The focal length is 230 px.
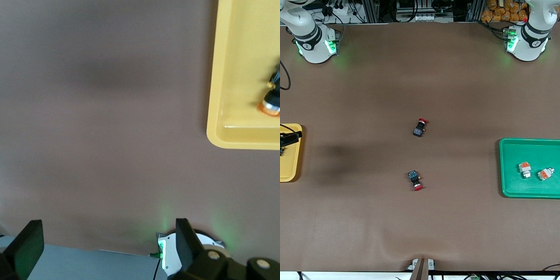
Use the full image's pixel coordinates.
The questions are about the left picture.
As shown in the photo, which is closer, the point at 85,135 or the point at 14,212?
the point at 85,135

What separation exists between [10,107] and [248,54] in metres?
0.43

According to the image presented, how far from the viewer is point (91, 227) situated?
2.402 ft

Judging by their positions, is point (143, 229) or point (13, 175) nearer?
point (13, 175)

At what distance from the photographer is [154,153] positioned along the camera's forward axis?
463mm

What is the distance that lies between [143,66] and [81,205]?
0.47 m

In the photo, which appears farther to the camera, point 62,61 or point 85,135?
point 85,135

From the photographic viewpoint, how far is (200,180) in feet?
1.62

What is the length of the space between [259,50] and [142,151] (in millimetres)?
260

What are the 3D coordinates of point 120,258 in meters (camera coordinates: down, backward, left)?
(0.456, -0.856, 0.075)

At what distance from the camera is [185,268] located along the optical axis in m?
0.10

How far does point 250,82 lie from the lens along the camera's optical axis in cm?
34.0

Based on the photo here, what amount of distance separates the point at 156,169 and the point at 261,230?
331 mm

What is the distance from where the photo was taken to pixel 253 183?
478mm

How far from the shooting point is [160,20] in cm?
29.8

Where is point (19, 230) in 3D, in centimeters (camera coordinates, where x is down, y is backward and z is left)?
(36.3, -86.4, 48.4)

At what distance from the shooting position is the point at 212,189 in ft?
1.68
